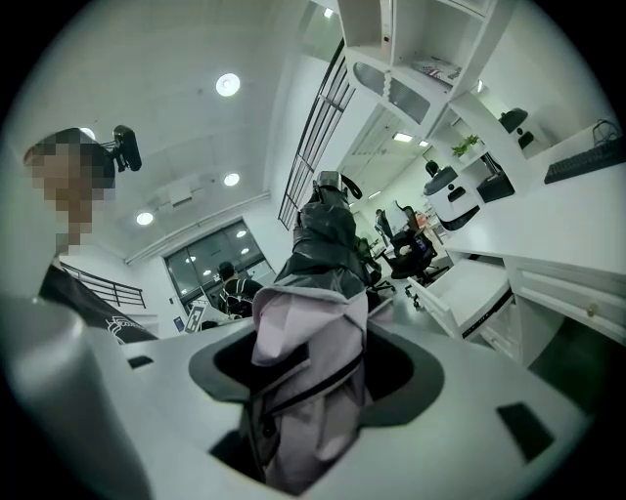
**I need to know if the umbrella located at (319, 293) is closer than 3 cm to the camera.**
nope

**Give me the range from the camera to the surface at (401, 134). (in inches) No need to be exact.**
around 98 in

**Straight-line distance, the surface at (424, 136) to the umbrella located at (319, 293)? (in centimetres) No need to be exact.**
around 100 cm

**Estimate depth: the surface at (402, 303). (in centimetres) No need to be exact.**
around 170 cm

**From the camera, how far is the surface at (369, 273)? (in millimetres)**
around 2171 mm

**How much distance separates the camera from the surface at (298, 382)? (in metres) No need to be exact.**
around 0.07 m

